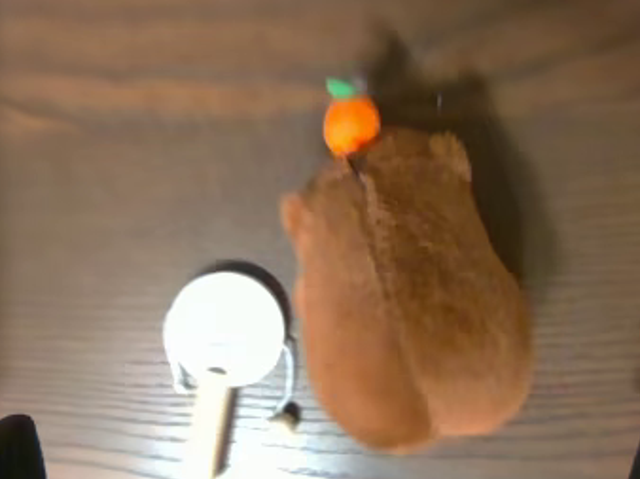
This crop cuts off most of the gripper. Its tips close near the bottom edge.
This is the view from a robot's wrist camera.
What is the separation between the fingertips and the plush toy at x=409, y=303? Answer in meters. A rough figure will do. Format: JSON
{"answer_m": 0.10}
